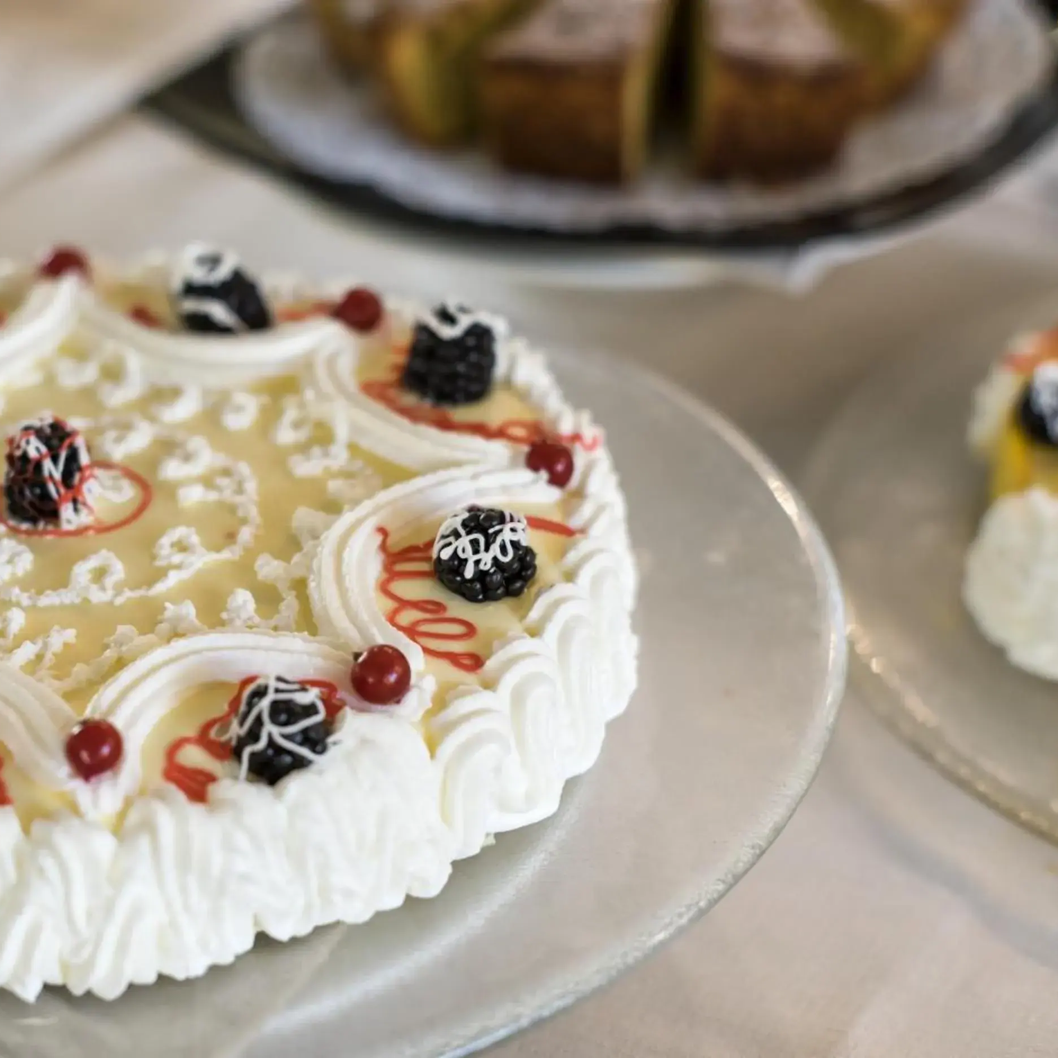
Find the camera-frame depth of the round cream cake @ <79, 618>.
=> ~583 mm.
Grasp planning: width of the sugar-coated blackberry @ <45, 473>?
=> ~20 mm.
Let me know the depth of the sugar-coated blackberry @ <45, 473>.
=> ~601 mm.
